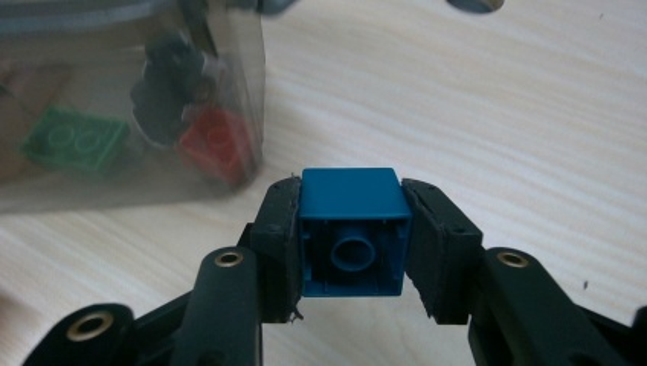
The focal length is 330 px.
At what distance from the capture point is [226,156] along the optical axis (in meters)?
0.161

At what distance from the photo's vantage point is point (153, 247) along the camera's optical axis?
17.8cm

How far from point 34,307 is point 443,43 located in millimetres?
299

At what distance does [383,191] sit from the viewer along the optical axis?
0.307ft

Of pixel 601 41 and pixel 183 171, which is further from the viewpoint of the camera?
pixel 601 41

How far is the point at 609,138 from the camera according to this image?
205 millimetres

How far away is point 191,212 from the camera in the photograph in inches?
7.37

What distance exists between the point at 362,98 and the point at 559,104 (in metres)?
0.131

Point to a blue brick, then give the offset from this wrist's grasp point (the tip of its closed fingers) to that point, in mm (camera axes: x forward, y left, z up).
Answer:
(351, 229), offset (-24, 1, -6)

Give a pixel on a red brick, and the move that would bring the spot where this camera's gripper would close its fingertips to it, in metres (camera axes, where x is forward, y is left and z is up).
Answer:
(217, 144), offset (0.038, 0.057, 0.024)

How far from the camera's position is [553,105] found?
0.218 metres

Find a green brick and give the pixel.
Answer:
[74, 139]

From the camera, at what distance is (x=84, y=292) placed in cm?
16.8

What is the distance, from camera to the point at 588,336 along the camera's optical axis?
0.158 feet

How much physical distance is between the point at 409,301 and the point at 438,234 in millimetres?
105

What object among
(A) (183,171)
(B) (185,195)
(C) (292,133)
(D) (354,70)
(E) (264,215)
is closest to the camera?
(E) (264,215)

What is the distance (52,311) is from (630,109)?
1.175 ft

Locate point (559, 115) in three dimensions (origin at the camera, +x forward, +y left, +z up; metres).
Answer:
(0.214, -0.154, 0.044)

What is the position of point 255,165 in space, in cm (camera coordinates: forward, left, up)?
(19.0, 3.8, 1.0)

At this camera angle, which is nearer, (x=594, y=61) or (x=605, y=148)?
(x=605, y=148)
